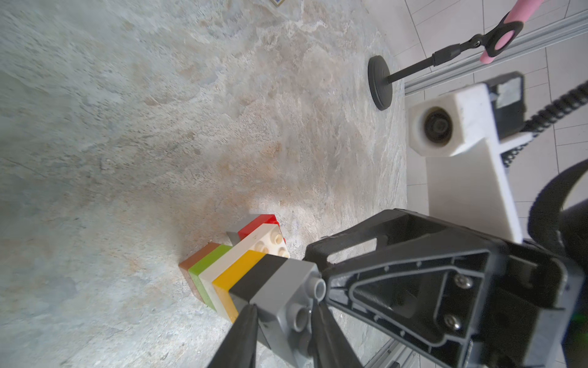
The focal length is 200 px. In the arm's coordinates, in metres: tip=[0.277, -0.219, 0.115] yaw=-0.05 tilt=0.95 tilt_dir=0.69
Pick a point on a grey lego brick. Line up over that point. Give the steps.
Grey lego brick: at (282, 294)
Spot straight below the gripper: (285, 309)
Gap right in the picture ≈ -0.004 m
Gap up in the picture ≈ 0.009 m
Picture right, in the arm's axes = (cos(yaw), sin(yaw)) = (cos(-0.05), sin(-0.05)) = (0.999, -0.050)
Picture up, in the arm's axes = (-sin(yaw), cos(yaw)) = (0.050, 0.999)
Move = gap right × picture right + gap up × picture up = -0.004 × (0.999, -0.050) + 0.009 × (0.050, 0.999) = (-0.004, 0.009) m
New position = tip + move = (0.277, -0.219) + (-0.004, 0.009) = (0.273, -0.210) m
Length of the move = √((-0.004)² + 0.009²) = 0.010 m
Lined up before the move (within 0.02 m)? 0.010 < 0.02, so yes
